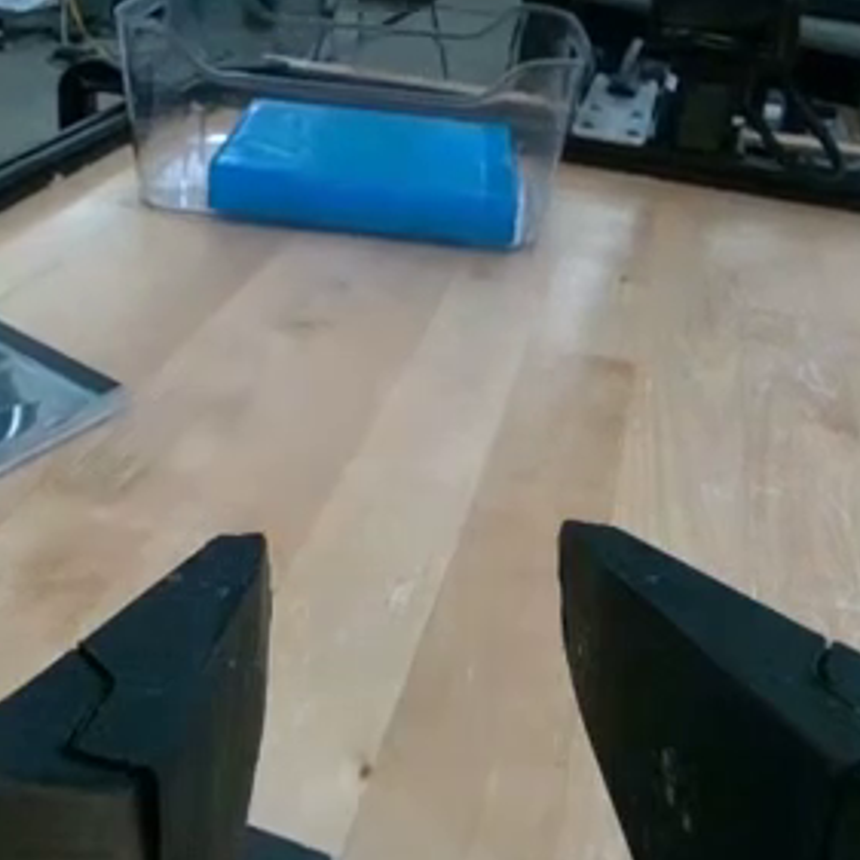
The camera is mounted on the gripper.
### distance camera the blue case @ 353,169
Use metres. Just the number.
0.541

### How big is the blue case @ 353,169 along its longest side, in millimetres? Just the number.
168

